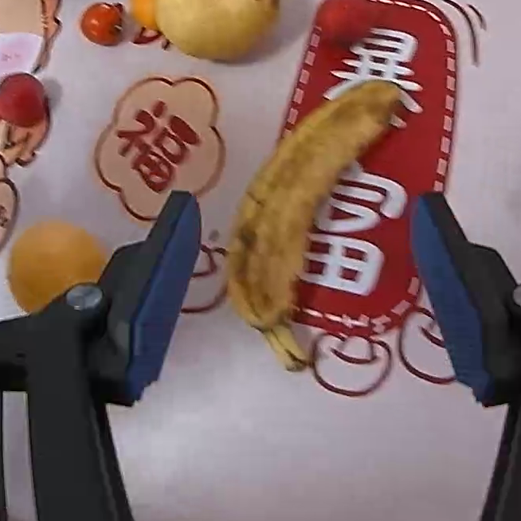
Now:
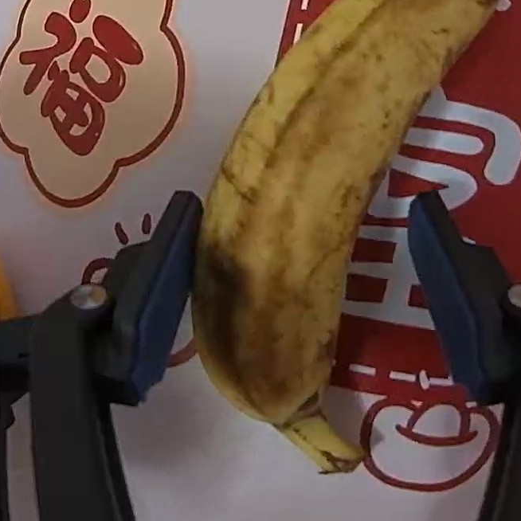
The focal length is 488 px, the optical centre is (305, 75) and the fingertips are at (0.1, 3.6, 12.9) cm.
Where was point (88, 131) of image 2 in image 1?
[164, 180]
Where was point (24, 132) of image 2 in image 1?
[119, 178]
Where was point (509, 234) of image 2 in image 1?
[398, 245]
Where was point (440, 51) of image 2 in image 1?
[355, 145]
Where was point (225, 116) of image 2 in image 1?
[245, 175]
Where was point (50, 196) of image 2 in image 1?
[136, 215]
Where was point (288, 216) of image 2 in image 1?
[277, 213]
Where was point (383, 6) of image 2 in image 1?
[327, 122]
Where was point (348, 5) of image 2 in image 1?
[312, 120]
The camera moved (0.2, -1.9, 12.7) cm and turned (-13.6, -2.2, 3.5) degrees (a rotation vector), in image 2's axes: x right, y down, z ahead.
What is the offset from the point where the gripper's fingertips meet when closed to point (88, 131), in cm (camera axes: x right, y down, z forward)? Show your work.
Same point in image 1: (164, 180)
Lens distortion: noticeable, but triangulation still works here
With the camera's turn undone = (164, 180) rotated by (13.6, 2.2, -3.5) degrees = (190, 70)
Parallax in x = 190 − 88 = 102 px
Pixels from centre = 190 − 305 = -115 px
Depth = (focal length × move right − pixels from centre × move ahead) ÷ parallax = (488 × 0.2 − (-115) × 12.7) ÷ 102 = (97.6 − (-1460.5)) ÷ 102 = 1558.1 ÷ 102 = 15.3 cm
Right of the camera ≈ -7.4 cm
Down from the camera ≈ 1.9 cm
From the fingertips = (right, down, depth) − fingertips = (-7.4, 1.9, 15.3) − (0.1, 3.6, 12.9) = (-7.5, -1.7, 2.4) cm
Is that point where the fingertips would close? no
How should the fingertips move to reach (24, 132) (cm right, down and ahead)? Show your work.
Same point in image 1: (119, 178)
Lens distortion: too large to triangulate
Depth by eye ≈ 14.9 cm
Right of the camera ≈ -9.8 cm
Down from the camera ≈ 2.0 cm
From the fingertips = (right, down, depth) − fingertips = (-9.8, 2.0, 14.9) − (0.1, 3.6, 12.9) = (-9.9, -1.6, 2.0) cm
Is that point where the fingertips would close? no
